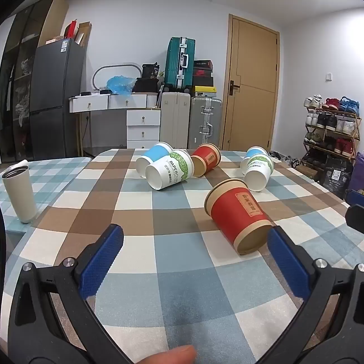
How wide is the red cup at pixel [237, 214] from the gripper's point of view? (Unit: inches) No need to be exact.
About 2 in.
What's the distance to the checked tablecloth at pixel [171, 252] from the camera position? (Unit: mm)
That's 196 mm.
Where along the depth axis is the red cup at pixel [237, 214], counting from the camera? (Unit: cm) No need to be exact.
I'd estimate 20 cm.
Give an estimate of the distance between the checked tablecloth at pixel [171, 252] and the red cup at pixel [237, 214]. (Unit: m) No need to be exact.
About 0.09 m.
